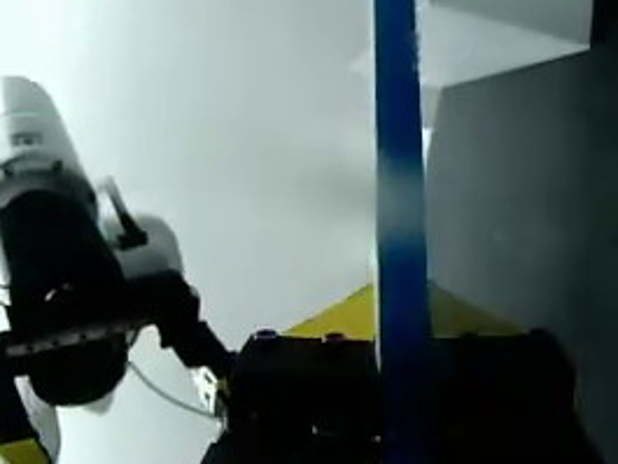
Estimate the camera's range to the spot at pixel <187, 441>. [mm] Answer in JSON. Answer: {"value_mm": 1747}
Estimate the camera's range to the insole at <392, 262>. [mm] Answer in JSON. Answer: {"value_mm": 79}
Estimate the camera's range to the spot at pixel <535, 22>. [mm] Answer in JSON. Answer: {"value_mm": 310}
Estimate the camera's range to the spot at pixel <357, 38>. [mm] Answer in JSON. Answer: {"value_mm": 1505}
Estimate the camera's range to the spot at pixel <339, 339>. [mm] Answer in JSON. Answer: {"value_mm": 93}
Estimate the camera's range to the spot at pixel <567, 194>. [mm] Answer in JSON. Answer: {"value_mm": 345}
